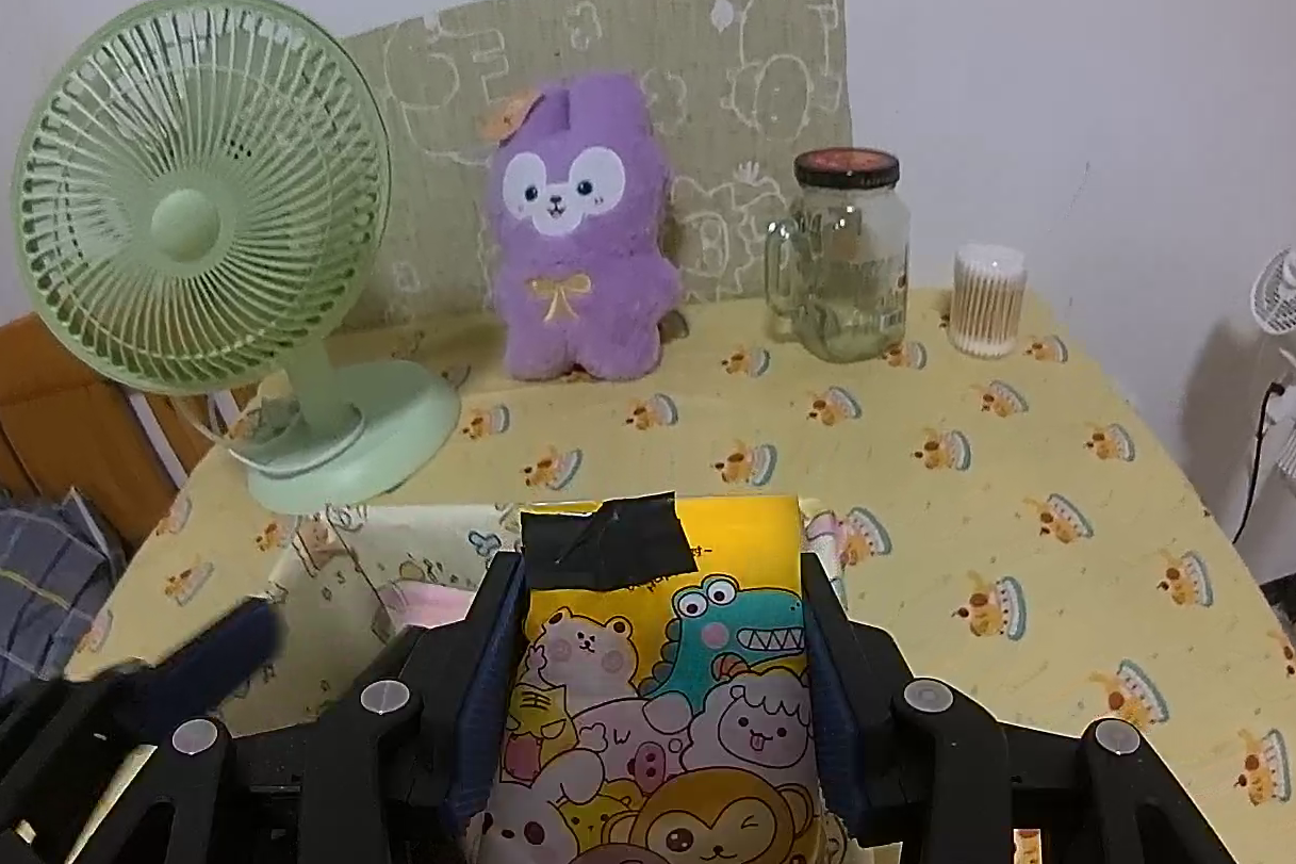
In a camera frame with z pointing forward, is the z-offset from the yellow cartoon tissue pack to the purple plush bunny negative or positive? Positive.
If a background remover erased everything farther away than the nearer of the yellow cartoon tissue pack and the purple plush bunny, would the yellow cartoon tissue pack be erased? No.
